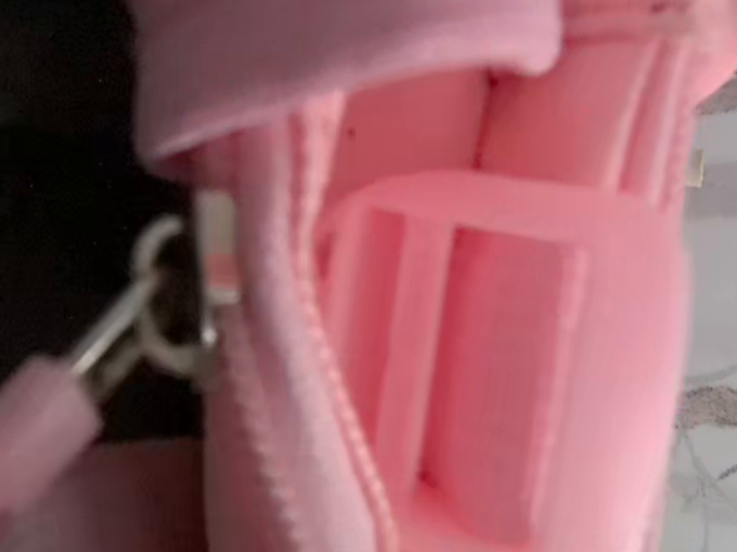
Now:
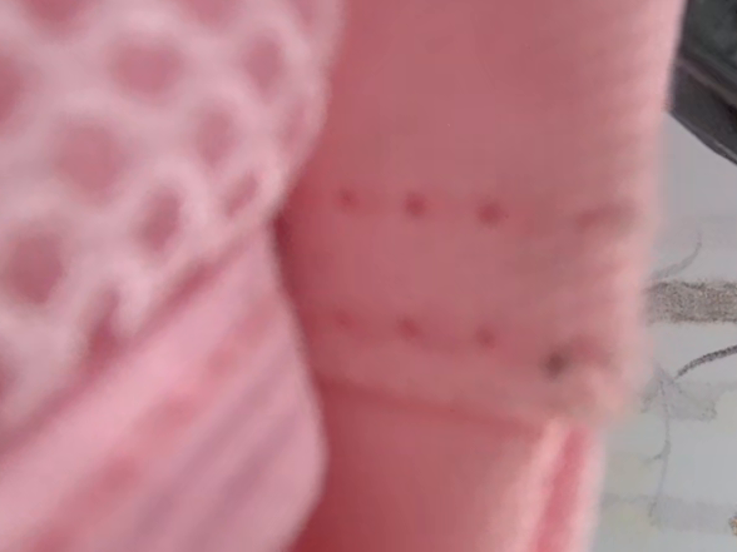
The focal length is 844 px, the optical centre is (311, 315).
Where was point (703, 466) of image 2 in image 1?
out of view
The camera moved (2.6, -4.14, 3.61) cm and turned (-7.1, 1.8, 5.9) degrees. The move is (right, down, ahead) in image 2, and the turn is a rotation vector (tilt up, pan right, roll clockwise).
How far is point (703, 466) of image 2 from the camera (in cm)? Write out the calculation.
In image 1: out of view, so can't triangulate
Depth ≈ 69.7 cm
